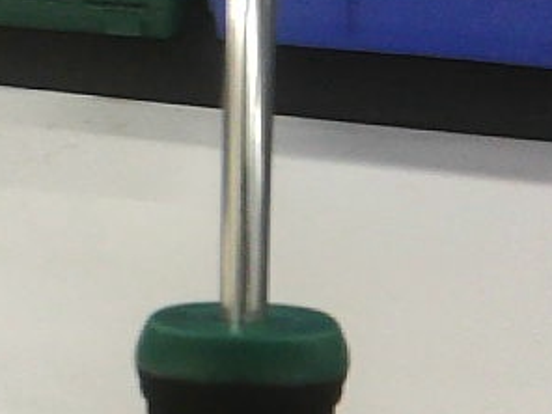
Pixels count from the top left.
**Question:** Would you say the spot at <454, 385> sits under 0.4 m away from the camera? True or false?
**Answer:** false

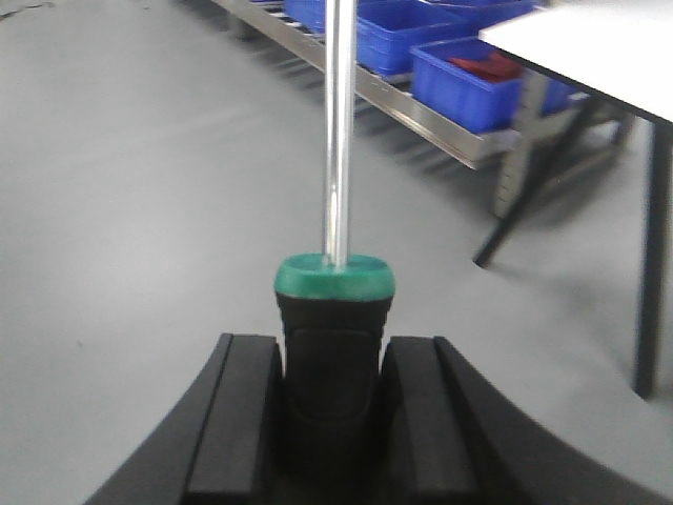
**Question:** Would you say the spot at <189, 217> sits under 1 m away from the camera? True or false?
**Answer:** false

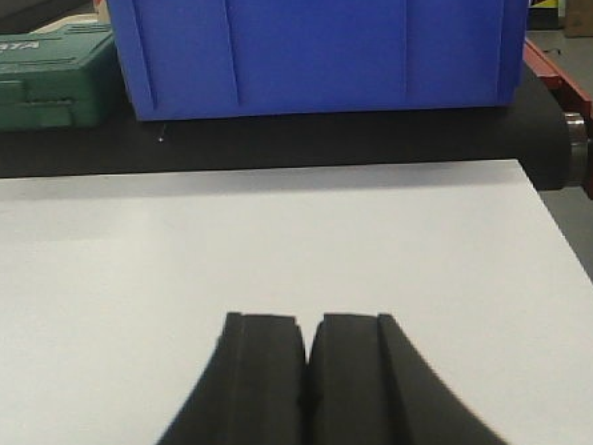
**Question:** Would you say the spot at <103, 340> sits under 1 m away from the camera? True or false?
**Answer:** true

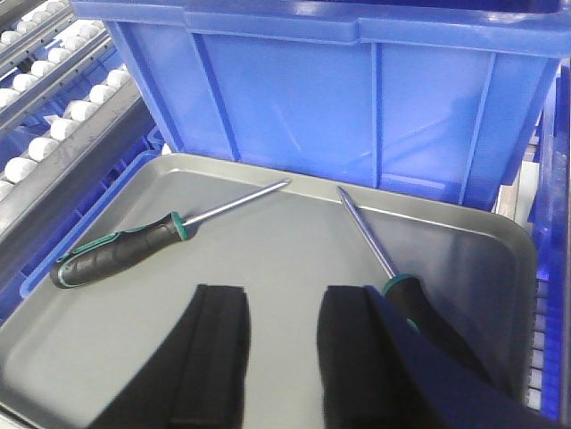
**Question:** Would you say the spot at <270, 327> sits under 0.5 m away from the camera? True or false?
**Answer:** true

